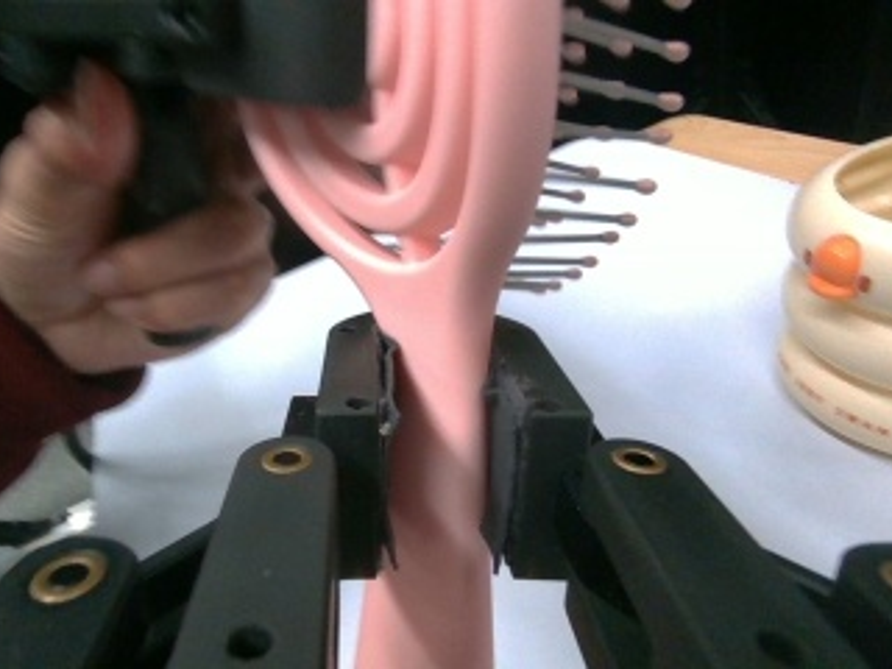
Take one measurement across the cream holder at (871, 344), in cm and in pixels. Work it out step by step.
Actual span ≈ 11.7 cm
Edge pixels: (869, 146), (869, 447)
Span in pixels = 447 − 146 = 301 px
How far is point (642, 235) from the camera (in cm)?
41.6
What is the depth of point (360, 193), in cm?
7.9
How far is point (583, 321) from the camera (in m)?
0.36
